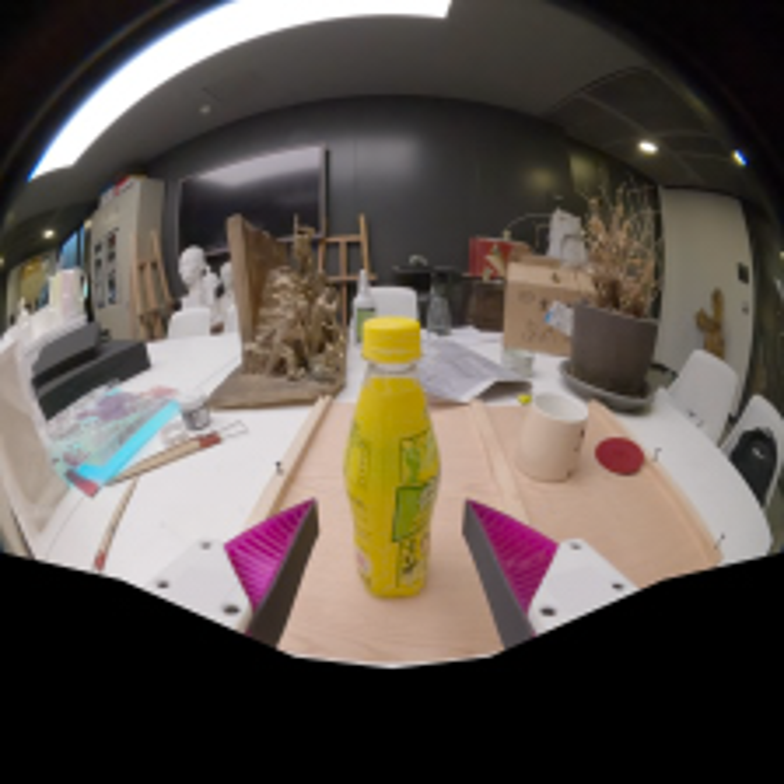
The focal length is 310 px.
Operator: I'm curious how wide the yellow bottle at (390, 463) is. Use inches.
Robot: 2.1 inches
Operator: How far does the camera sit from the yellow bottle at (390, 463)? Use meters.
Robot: 0.163 meters
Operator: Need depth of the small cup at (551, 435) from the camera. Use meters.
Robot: 0.334 meters
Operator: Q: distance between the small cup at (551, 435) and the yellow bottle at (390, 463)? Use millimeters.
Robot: 258 millimeters
